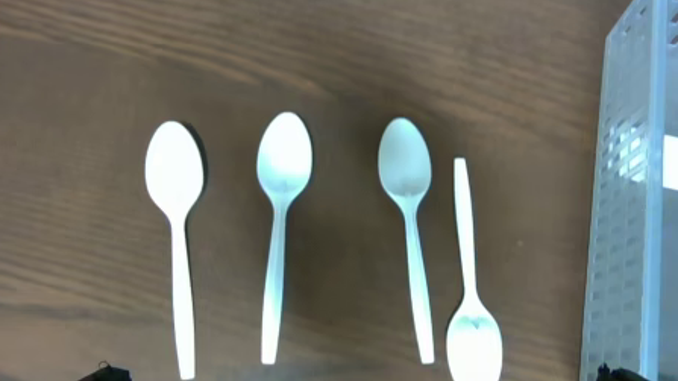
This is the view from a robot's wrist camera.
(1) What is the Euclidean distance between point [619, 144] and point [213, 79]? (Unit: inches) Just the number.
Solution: 11.5
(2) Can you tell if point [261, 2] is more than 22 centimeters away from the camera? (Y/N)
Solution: Y
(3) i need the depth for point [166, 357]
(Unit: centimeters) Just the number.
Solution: 30.3
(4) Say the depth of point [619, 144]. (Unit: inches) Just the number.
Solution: 13.0
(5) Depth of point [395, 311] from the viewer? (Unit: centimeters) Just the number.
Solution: 32.0
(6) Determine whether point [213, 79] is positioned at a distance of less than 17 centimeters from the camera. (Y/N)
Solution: N
